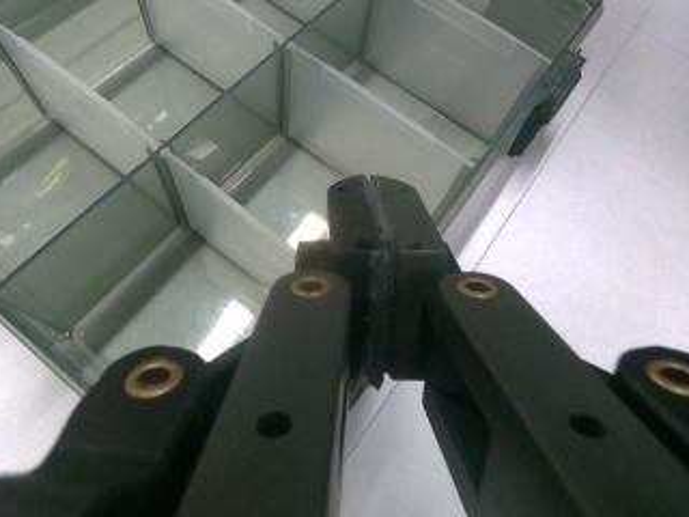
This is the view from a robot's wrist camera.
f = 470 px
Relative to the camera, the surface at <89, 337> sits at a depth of 0.131 m.
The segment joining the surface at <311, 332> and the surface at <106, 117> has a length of 0.092 m.
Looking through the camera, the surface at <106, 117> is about 0.120 m away.
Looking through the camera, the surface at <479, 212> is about 0.166 m away.
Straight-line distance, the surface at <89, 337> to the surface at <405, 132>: 0.106 m.
